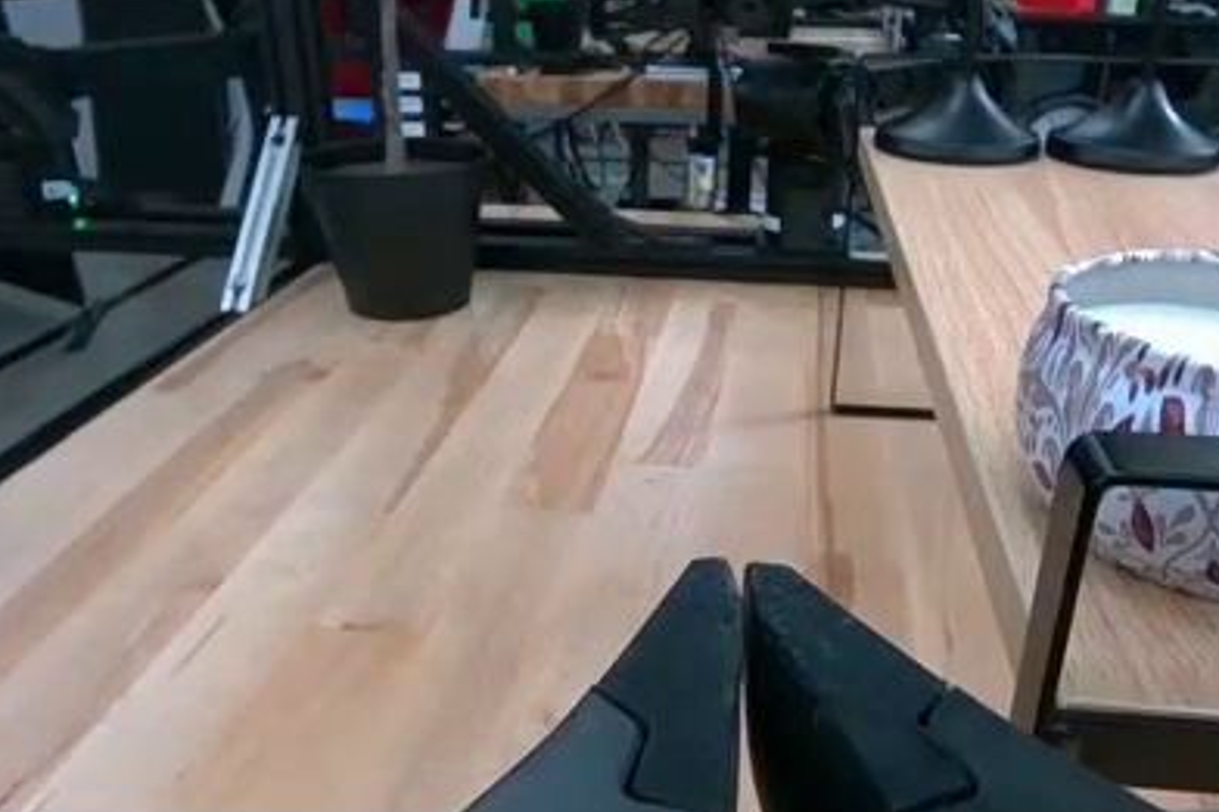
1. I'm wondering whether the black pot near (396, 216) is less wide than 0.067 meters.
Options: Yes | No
No
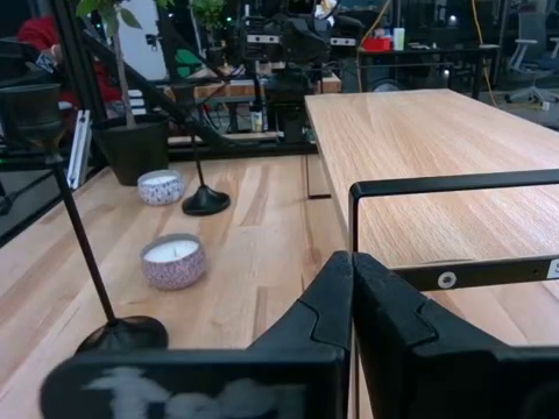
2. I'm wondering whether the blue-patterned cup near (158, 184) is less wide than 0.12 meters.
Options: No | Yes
Yes
